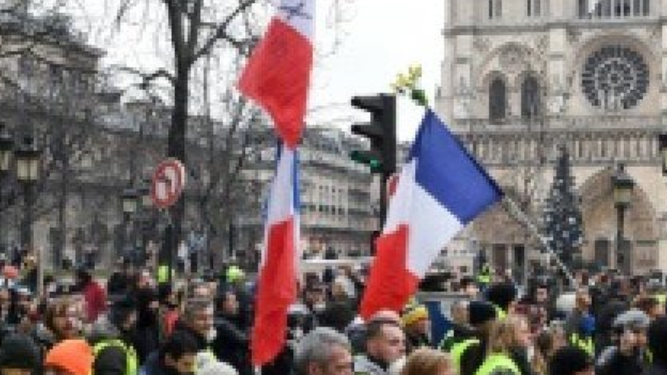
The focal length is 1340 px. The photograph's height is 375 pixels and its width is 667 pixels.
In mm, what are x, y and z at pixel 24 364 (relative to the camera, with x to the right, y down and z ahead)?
(-1553, 894, 6754)

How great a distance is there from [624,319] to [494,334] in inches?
33.5

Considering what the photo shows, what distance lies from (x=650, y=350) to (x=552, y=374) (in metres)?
1.45

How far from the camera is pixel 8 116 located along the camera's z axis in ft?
142

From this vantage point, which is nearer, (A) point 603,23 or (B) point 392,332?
(B) point 392,332

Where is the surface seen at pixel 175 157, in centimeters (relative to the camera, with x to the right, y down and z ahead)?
(-230, -43, 1966)

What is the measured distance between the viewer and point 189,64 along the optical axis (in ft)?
64.5

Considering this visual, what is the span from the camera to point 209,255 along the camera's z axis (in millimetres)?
38203

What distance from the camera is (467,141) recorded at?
79730mm

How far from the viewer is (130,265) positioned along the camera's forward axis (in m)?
21.3

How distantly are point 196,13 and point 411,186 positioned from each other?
1185 cm

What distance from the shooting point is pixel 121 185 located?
5087 centimetres

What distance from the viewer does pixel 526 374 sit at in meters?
8.94

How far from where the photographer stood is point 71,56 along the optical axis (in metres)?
23.8

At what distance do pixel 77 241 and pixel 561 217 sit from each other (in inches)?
893

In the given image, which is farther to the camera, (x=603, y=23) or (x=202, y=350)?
(x=603, y=23)

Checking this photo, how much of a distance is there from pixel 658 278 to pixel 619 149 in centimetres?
4565

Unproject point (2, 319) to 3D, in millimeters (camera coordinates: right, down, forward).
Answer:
(-2976, 1194, 12092)

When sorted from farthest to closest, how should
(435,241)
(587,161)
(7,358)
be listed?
(587,161) → (435,241) → (7,358)

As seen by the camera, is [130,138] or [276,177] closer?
[276,177]

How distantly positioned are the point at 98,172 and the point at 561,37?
108 feet

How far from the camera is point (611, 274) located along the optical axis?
82.2ft

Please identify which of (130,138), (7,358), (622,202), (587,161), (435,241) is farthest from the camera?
(587,161)
